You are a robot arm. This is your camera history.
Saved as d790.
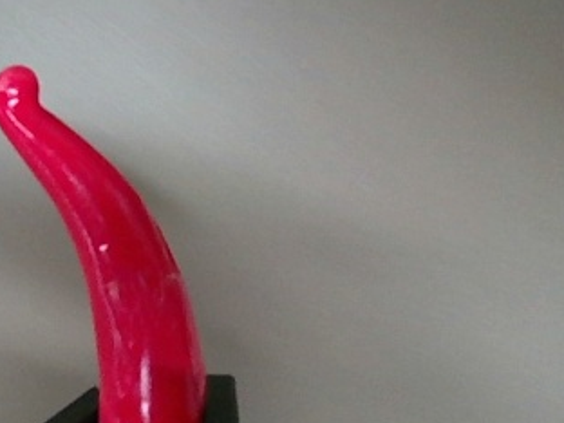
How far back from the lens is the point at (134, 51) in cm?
22.7

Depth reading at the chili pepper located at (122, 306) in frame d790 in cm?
13.9

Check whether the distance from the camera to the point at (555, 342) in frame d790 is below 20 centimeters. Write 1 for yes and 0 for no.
0

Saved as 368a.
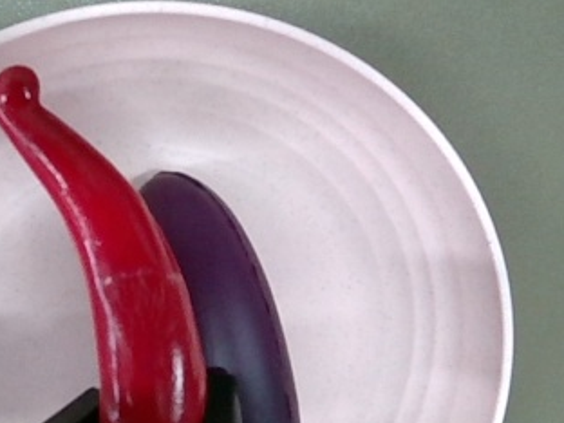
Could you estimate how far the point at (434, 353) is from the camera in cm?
21.9

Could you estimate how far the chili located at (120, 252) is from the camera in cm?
13.8

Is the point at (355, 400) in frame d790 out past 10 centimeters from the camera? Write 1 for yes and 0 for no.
1

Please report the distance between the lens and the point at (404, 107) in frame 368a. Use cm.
18.6

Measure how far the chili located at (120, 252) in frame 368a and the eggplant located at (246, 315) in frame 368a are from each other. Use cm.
3.8

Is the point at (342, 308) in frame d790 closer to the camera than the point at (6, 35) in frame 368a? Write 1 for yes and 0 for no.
0

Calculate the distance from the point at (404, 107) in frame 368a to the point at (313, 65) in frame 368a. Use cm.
2.6

